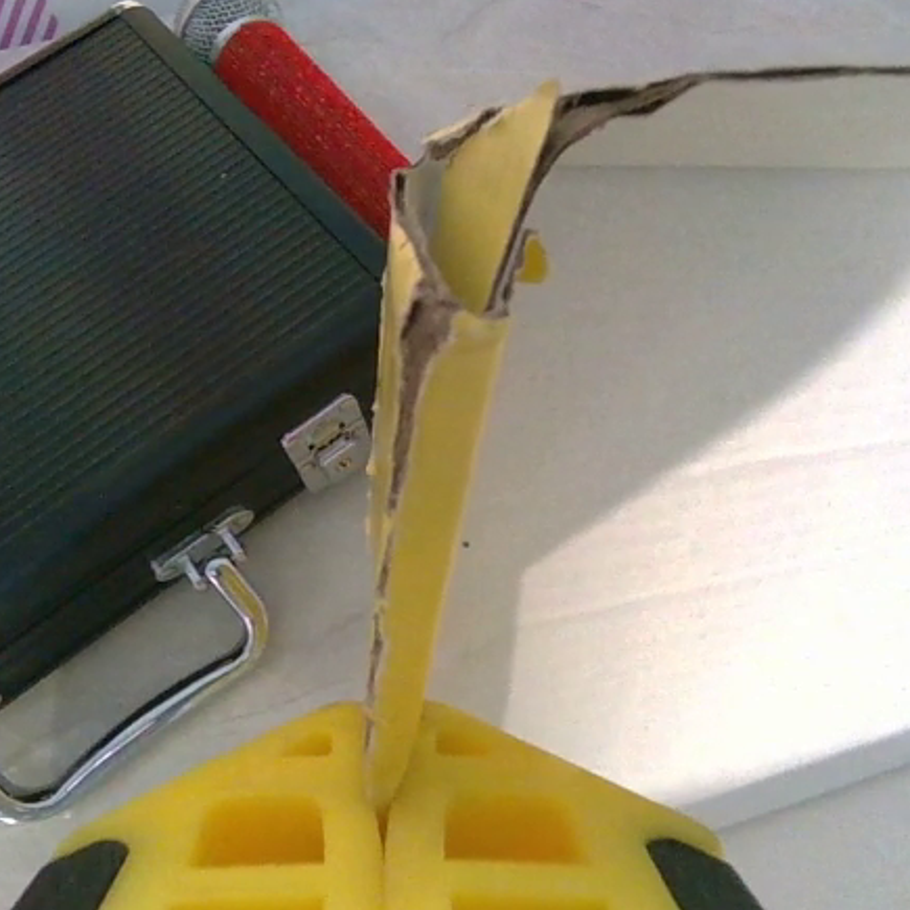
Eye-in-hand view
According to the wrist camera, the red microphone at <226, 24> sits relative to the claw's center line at 81 mm up.
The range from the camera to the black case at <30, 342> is 257 mm.
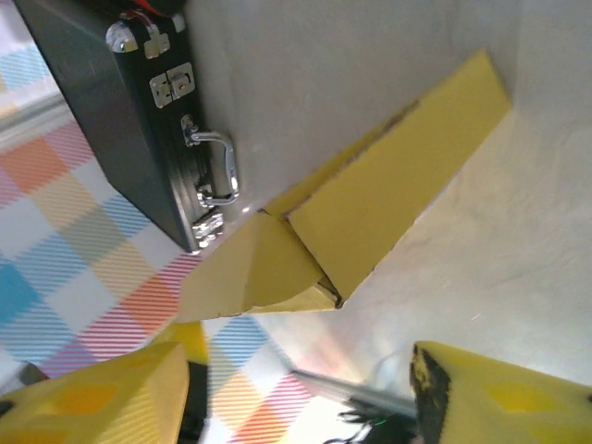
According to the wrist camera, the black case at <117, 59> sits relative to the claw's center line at 63 mm up.
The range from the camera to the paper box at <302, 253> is 107 mm.
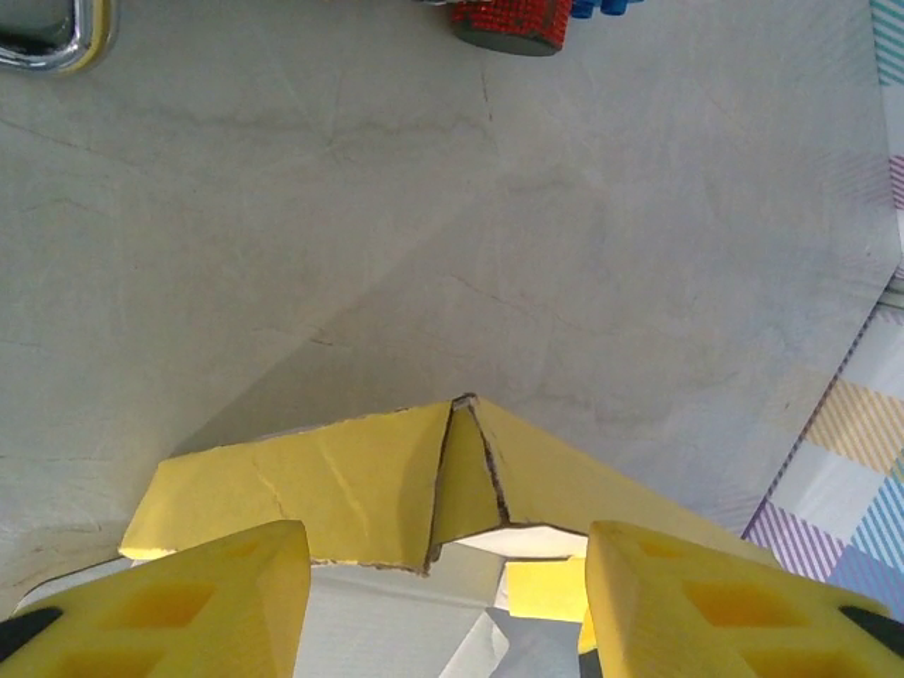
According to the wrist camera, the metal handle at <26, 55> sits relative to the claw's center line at 76 mm up.
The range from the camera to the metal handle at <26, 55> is 125 mm.
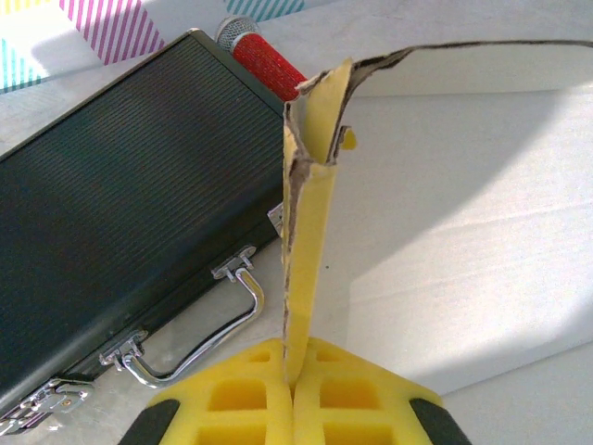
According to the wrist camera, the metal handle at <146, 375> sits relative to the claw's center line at 129 mm down.
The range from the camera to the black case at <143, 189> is 257 mm.
